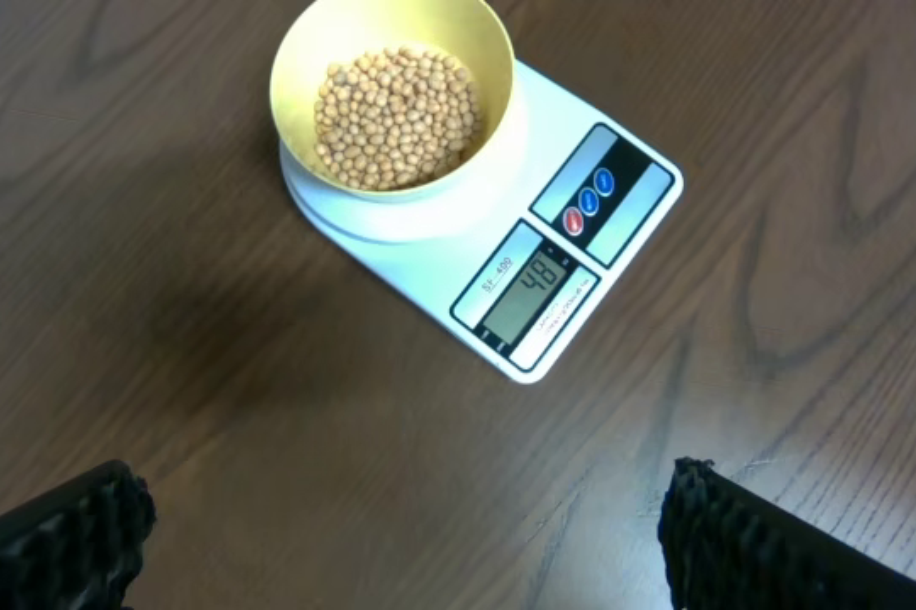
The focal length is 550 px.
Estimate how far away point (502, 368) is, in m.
0.294
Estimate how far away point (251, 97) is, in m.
0.366
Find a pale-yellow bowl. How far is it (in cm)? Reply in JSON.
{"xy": [343, 27], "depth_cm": 29.1}
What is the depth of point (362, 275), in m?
0.331
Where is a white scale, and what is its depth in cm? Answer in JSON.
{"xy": [509, 251], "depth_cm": 30.3}
